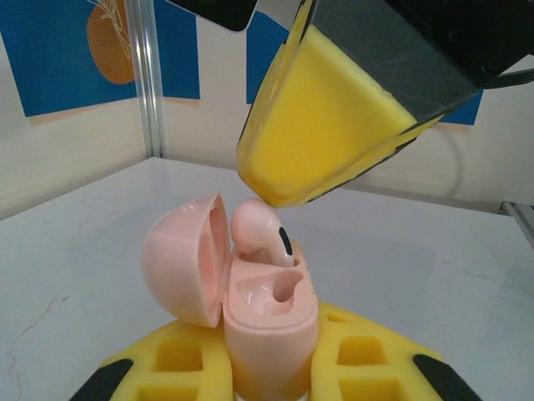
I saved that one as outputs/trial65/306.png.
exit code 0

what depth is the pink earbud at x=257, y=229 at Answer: 3.1 in.
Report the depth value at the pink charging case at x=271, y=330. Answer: 2.4 in.
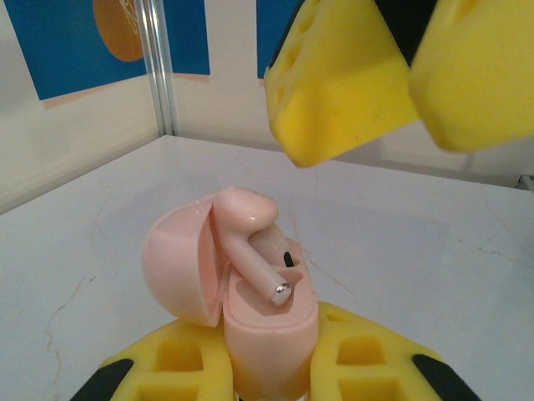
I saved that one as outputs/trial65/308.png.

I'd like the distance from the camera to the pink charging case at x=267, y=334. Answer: 2.4 in.
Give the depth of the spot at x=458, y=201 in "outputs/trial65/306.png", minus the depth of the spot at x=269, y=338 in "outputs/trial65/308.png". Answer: 21.0 in.
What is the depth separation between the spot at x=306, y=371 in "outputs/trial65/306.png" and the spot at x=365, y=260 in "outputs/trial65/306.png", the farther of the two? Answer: 13.2 in.
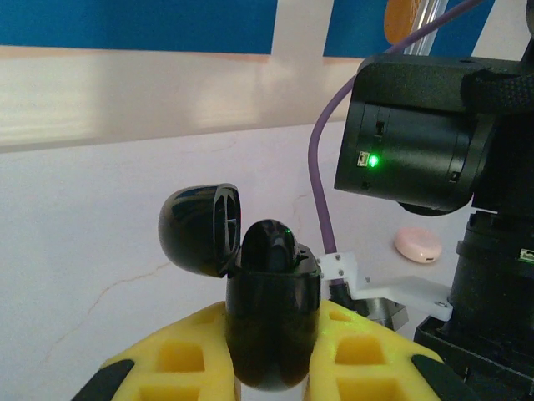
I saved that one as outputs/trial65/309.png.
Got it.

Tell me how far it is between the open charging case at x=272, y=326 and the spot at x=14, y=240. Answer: 13.4 in.
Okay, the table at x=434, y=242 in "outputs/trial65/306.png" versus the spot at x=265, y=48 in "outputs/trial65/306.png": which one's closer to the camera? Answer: The table at x=434, y=242 in "outputs/trial65/306.png".
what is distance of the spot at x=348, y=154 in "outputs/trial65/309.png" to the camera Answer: 5.9 in.
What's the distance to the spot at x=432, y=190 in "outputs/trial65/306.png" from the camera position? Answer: 23.8 in.
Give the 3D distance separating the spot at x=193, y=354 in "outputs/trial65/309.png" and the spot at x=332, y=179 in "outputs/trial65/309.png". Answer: 17.3 in.
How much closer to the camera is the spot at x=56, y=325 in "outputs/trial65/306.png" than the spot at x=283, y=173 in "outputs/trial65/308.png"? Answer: 10.7 in.
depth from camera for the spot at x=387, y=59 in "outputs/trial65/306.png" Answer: 3.2 in.
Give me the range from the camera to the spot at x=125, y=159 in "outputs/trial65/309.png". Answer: 18.3 in.
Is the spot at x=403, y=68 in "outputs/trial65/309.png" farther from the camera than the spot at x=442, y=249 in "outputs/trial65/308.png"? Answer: No.
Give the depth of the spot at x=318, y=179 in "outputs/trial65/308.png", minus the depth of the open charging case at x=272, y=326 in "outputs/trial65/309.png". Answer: 19.0 in.
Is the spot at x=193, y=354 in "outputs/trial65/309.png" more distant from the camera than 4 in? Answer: No.
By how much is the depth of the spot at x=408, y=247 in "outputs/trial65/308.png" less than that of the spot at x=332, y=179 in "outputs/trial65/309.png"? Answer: 4.0 in.
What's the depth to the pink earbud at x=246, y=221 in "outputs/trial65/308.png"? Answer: 3.0 in.
